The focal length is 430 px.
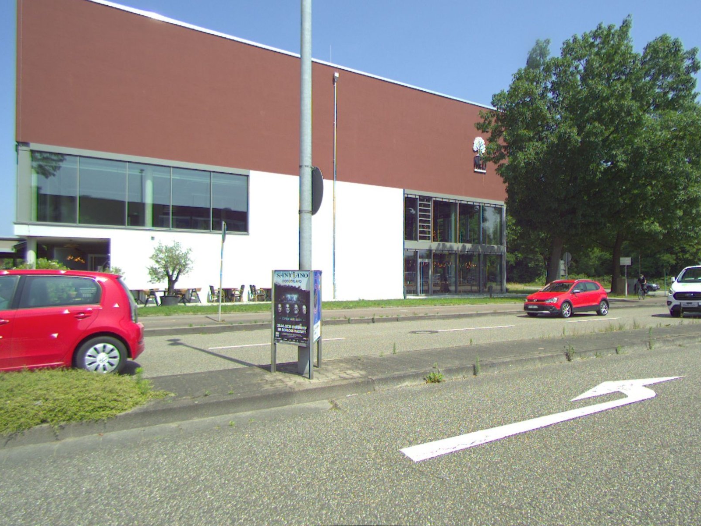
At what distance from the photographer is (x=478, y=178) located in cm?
3344

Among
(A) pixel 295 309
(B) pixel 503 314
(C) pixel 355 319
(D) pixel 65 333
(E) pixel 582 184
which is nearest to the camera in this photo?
(A) pixel 295 309

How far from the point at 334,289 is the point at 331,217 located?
14.4ft

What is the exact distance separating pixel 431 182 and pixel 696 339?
2362cm

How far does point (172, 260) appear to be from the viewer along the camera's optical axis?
751 inches

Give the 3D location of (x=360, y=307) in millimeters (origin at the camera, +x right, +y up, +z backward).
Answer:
(415, -1724, -17621)

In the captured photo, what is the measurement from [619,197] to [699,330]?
69.0ft

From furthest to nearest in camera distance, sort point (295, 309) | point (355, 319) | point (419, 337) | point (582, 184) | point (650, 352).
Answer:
point (582, 184) > point (355, 319) > point (419, 337) > point (650, 352) > point (295, 309)

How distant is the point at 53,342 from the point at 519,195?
26508 millimetres

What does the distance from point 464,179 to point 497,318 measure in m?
20.1

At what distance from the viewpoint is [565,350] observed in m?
6.84

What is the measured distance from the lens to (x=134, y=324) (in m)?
6.06

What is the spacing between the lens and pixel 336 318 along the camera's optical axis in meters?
14.7

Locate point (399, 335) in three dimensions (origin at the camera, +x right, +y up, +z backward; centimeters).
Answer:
(116, -163, -1004)

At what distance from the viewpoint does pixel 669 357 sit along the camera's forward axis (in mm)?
7059

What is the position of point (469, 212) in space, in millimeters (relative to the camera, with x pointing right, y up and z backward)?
(10440, 4283, -37618)

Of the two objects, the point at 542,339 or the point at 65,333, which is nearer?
the point at 65,333

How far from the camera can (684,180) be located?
81.3 feet

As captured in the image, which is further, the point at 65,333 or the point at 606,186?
the point at 606,186

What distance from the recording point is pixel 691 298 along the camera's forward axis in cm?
1594

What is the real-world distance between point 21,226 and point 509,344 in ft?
71.8

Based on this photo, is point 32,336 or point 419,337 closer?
point 32,336

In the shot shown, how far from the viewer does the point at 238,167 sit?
2466cm
